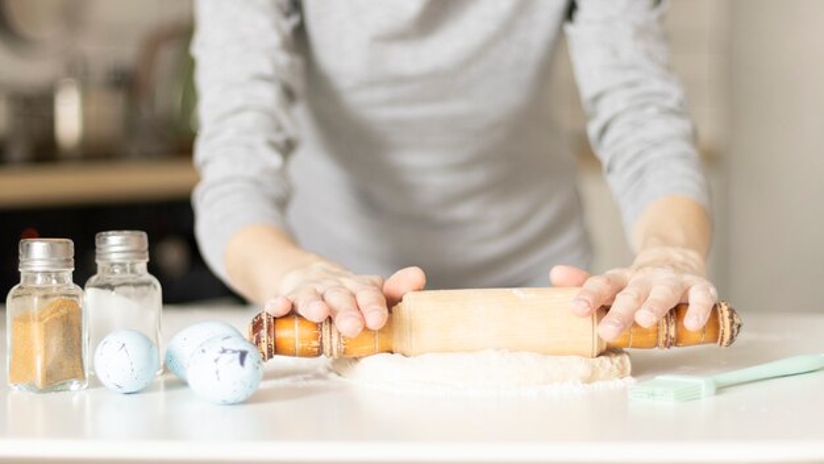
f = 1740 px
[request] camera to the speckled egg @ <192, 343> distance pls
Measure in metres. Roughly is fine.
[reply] The speckled egg @ <192, 343> sits about 1.21 metres away.
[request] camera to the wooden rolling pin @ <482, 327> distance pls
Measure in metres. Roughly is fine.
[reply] The wooden rolling pin @ <482, 327> sits about 1.22 metres away.
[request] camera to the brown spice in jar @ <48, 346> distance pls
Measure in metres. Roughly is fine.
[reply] The brown spice in jar @ <48, 346> sits about 1.19 metres away.
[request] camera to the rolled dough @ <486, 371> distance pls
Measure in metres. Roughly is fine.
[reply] The rolled dough @ <486, 371> sits about 1.19 metres away.
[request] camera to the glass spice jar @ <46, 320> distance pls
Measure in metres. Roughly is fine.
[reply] The glass spice jar @ <46, 320> sits about 1.19 metres away.
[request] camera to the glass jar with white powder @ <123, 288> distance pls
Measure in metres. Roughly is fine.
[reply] The glass jar with white powder @ <123, 288> sits about 1.26 metres away.
